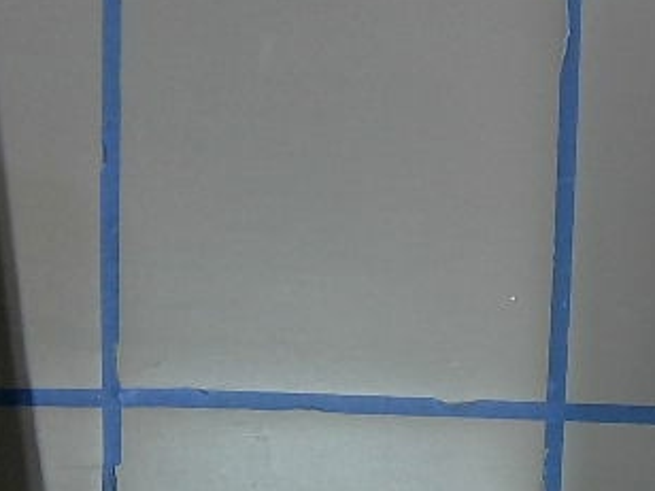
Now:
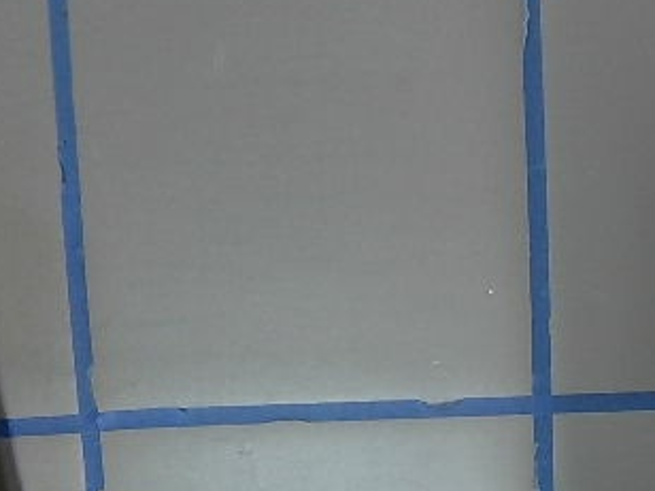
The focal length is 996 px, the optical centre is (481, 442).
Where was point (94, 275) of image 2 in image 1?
[127, 254]
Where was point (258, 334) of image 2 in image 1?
[283, 323]
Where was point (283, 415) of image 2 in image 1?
[302, 404]
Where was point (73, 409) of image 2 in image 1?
[96, 383]
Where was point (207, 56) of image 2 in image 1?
[253, 49]
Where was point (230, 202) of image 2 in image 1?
[265, 193]
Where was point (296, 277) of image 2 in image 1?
[324, 270]
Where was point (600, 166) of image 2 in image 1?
[628, 184]
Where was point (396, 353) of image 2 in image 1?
[416, 352]
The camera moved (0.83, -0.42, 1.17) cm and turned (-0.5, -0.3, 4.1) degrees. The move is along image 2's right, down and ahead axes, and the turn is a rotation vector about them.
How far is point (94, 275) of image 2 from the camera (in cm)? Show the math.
Same point in image 1: (127, 254)
Lens distortion: small
Without the rotation = (127, 254) rotated by (0.5, 0.3, -4.1) degrees = (119, 271)
Shift in x = 119 - 94 = 25 px
Pixels from centre = 119 - 481 = -362 px
Depth = (focal length × move right - pixels from centre × move ahead) / shift = (996 × 0.83 - (-362) × 1.17) / 25 = (826.68 - (-423.54)) / 25 = 1250.22 / 25 = 50.0 cm
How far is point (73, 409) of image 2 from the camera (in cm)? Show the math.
Same point in image 1: (96, 383)
Lens distortion: small
Without the rotation = (96, 383) rotated by (0.5, 0.3, -4.1) degrees = (98, 402)
Shift in x = 98 - 73 = 25 px
Pixels from centre = 98 - 481 = -383 px
Depth = (focal length × move right - pixels from centre × move ahead) / shift = (996 × 0.83 - (-383) × 1.17) / 25 = (826.68 - (-448.11)) / 25 = 1274.79 / 25 = 51.0 cm
